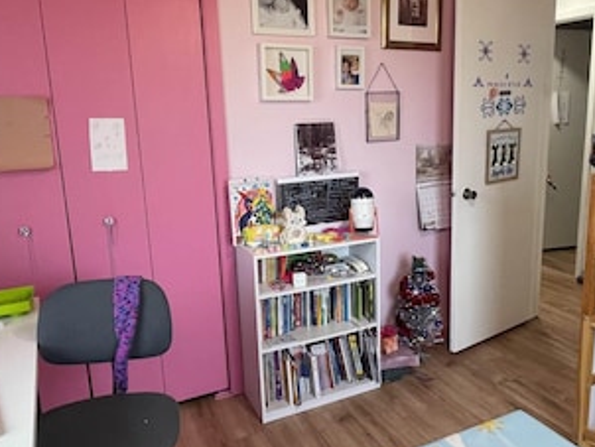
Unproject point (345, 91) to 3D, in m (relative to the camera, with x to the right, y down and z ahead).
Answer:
(0.27, -0.68, 2.53)

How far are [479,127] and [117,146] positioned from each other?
5.88 feet

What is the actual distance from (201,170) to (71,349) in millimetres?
963

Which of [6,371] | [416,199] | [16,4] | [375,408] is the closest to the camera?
[6,371]

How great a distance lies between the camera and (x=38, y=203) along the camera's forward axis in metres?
2.13

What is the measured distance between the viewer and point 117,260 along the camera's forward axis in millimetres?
2281

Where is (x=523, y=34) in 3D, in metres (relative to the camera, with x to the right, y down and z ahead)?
(1.28, -1.07, 2.67)

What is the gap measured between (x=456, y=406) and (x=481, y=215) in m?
1.03

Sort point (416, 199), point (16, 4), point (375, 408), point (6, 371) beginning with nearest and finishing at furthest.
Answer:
1. point (6, 371)
2. point (16, 4)
3. point (375, 408)
4. point (416, 199)

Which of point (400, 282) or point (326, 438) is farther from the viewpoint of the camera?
point (400, 282)

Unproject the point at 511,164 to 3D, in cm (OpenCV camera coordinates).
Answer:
(126, -34, 278)

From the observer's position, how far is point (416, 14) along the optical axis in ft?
8.56

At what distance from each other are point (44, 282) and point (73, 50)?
3.10 feet

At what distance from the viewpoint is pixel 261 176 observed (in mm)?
2437

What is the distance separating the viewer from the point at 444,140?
283 centimetres

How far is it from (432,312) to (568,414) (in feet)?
2.65

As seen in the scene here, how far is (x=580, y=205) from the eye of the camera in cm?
428

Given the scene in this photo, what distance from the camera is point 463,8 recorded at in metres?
2.42

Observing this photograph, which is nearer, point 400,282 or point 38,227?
point 38,227

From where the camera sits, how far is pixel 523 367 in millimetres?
2615

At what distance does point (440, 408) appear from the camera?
7.61ft

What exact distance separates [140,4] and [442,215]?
6.19ft

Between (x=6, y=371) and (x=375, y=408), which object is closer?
(x=6, y=371)
